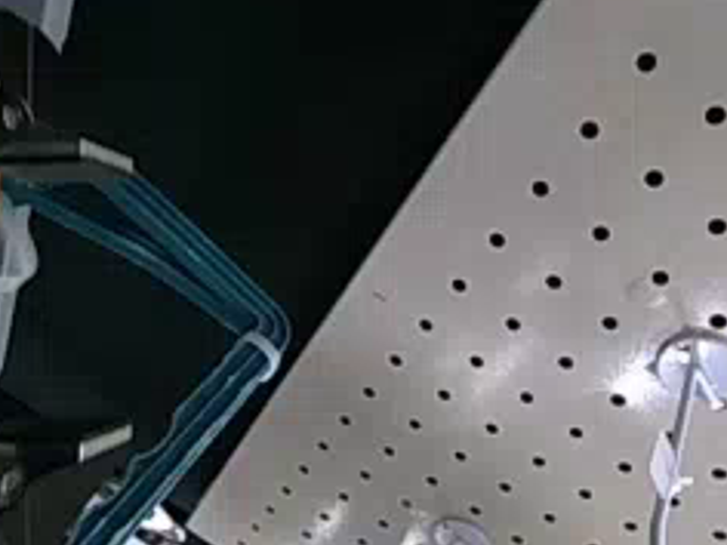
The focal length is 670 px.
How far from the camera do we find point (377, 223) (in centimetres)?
34.2

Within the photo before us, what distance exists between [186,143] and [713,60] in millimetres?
259

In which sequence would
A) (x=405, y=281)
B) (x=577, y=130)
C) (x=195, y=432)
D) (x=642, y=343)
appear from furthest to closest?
(x=405, y=281), (x=642, y=343), (x=577, y=130), (x=195, y=432)

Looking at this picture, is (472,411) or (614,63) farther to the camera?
(472,411)

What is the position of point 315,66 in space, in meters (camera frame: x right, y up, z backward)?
(-0.021, 0.095, -0.313)

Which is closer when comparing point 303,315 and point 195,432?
point 195,432

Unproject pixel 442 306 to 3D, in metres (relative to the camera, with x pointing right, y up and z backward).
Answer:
(0.037, -0.016, -0.310)

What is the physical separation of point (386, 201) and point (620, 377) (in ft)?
0.456

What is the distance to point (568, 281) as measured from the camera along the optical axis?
0.910 ft

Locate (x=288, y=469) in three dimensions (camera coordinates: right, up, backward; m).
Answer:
(-0.047, -0.125, -0.422)

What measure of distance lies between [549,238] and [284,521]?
11.46 inches

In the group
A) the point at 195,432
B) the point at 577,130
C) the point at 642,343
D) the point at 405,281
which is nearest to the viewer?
the point at 195,432

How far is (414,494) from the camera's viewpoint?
0.387 metres

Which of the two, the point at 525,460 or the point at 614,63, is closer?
the point at 614,63

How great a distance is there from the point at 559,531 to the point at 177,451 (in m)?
0.247

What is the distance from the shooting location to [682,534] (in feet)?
1.056

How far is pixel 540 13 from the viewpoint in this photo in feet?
0.760

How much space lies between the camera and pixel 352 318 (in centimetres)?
33.6

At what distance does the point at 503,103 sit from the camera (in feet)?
0.828

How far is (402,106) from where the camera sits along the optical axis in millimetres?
304

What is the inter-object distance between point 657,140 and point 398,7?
12.0 cm

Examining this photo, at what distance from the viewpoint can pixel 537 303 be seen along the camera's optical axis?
0.947ft

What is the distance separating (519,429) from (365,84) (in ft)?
0.602
